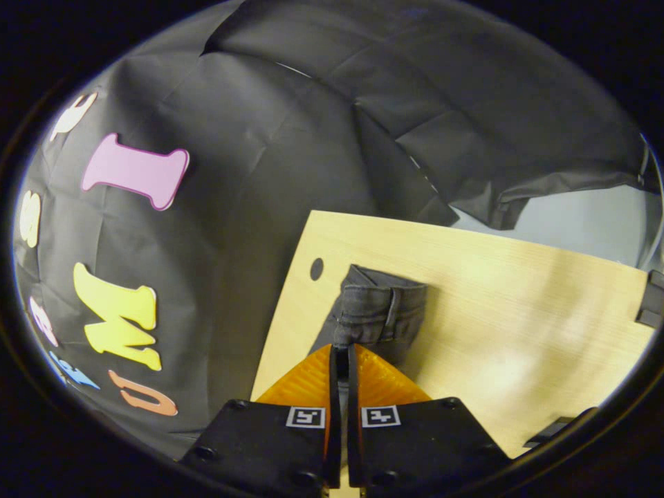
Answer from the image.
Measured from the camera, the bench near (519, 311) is 15.9 centimetres away.
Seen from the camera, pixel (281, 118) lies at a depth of 50.5 centimetres.
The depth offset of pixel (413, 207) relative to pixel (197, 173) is 43.4 centimetres.
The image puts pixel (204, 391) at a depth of 56.4 centimetres.
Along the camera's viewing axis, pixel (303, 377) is 9.6 centimetres out.
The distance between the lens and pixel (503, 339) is 16.3 centimetres.
